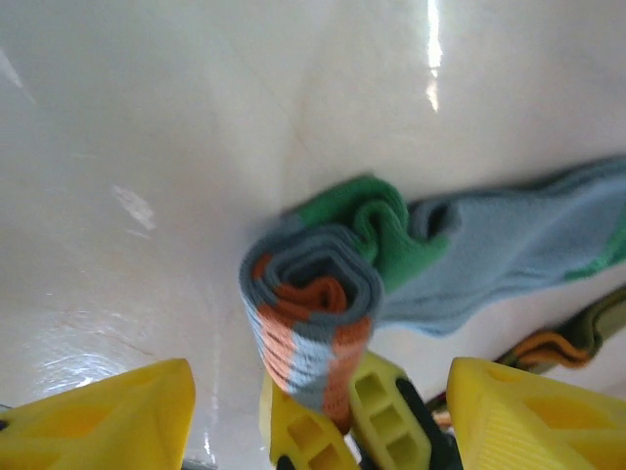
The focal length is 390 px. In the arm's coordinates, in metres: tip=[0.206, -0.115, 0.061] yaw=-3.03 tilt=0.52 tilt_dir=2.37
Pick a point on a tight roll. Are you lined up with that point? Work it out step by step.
Tight roll: pixel (313, 294)
Where the gripper would land: (289, 297)
Gap right in the image ≈ 0.007 m
Gap up in the image ≈ 0.001 m
Image right, in the arm's axes = (cos(yaw), sin(yaw)) = (cos(-3.03), sin(-3.03)) = (-0.994, -0.111)
Image up, in the arm's axes = (-sin(yaw), cos(yaw)) = (0.111, -0.994)
Move = gap right × image right + gap up × image up = 0.007 × (-0.994, -0.111) + 0.001 × (0.111, -0.994) = (-0.007, -0.002) m
New position = tip + move = (0.206, -0.115) + (-0.007, -0.002) = (0.199, -0.117) m
Length of the move = √((-0.007)² + (-0.002)²) = 0.007 m
Lined up (within 0.02 m)? 0.007 < 0.02, so yes
